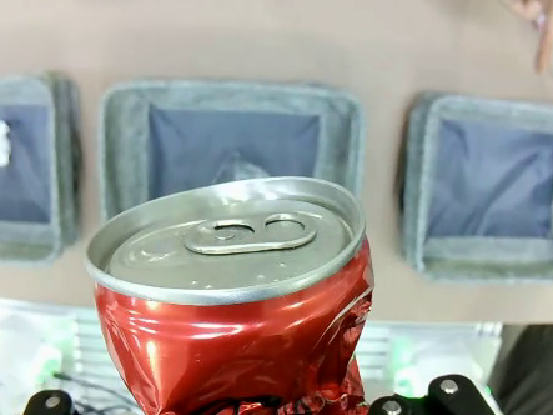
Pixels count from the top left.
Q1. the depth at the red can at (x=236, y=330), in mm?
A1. 97 mm

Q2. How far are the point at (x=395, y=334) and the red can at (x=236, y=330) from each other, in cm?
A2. 75.6 cm

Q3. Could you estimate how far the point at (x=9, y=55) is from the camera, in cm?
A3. 50.7 cm

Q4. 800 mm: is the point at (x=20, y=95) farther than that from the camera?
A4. no

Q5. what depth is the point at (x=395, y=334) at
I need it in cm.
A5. 79.0 cm

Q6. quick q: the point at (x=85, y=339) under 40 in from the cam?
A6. yes

